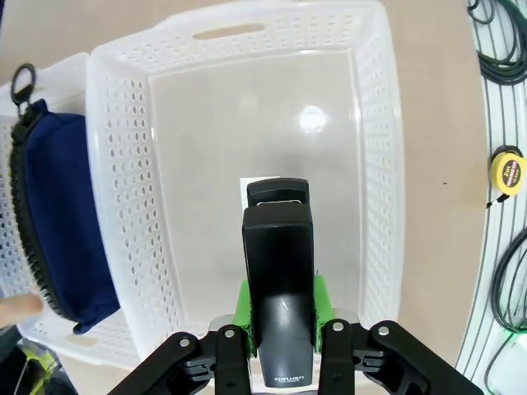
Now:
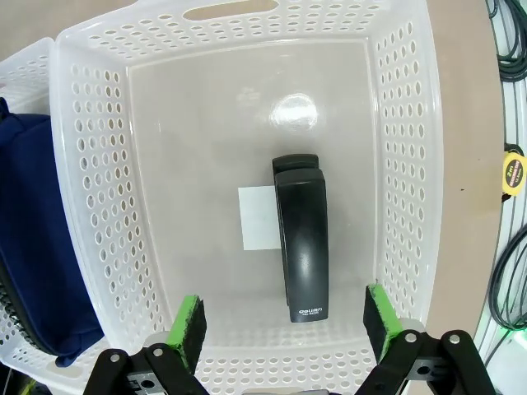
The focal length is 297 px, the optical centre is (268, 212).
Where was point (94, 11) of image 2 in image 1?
[120, 28]
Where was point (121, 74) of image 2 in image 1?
[144, 82]
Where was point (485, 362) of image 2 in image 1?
[489, 364]
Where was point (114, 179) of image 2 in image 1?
[136, 170]
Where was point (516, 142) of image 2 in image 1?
[516, 144]
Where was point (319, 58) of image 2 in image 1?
[309, 68]
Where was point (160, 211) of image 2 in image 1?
[174, 198]
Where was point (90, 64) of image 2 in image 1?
[118, 74]
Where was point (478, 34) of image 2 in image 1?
[459, 39]
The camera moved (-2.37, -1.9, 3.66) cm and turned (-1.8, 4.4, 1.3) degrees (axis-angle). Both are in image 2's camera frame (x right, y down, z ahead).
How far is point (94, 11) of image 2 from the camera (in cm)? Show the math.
Same point in image 1: (120, 28)
Lens distortion: too large to triangulate
Estimated depth ≈ 18.6 cm
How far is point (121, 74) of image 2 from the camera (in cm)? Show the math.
Same point in image 1: (144, 82)
Lens distortion: too large to triangulate
Estimated depth ≈ 19.1 cm
